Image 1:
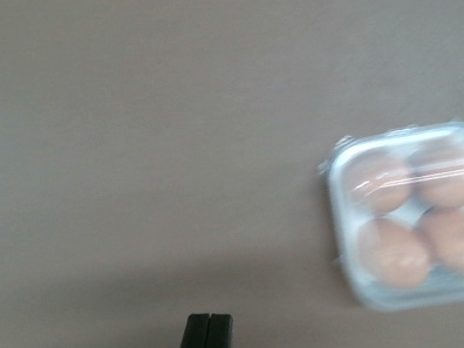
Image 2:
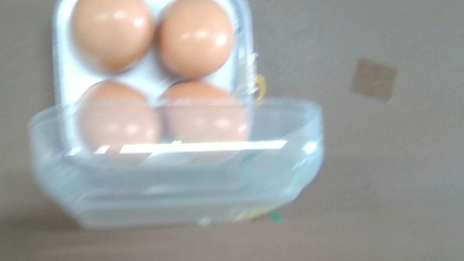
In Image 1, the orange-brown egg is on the right.
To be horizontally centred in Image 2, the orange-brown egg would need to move right.
